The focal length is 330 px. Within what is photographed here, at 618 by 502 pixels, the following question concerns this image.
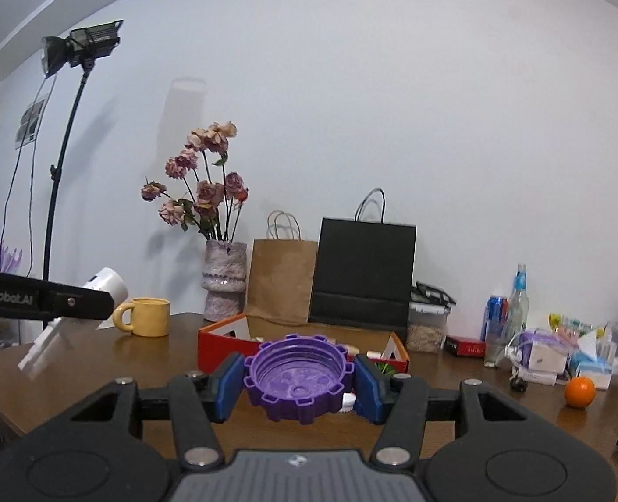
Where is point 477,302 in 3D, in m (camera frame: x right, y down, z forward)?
(0.491, 0.138, 0.848)

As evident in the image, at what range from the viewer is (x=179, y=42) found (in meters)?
1.180

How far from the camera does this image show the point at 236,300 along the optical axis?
94.0 centimetres

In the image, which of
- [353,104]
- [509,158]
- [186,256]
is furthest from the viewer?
[186,256]

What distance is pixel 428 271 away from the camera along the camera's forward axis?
89.0cm

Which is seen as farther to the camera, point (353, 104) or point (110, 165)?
point (110, 165)

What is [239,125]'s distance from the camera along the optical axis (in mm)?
1065

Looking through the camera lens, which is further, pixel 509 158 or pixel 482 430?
pixel 509 158

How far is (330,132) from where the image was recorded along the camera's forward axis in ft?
3.237

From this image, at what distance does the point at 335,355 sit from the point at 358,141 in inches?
36.31

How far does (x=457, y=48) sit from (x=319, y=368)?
121.5cm

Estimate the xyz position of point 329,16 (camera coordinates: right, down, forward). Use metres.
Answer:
(0.087, -0.913, 1.023)

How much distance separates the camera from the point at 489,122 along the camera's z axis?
87.0cm

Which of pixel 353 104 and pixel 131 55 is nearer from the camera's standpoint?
pixel 353 104

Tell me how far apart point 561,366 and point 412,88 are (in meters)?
0.900

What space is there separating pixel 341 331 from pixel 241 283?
0.387 meters

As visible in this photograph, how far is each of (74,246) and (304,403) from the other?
1553 mm

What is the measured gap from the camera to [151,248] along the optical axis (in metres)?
1.113

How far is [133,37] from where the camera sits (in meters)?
1.272

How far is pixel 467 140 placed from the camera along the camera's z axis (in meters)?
0.885

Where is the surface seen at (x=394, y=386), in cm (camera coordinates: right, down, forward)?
(2.9, 4.4, 10.0)

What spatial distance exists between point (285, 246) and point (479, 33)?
1.072m

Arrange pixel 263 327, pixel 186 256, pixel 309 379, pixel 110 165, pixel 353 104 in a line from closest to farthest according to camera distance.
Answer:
pixel 309 379, pixel 263 327, pixel 353 104, pixel 186 256, pixel 110 165
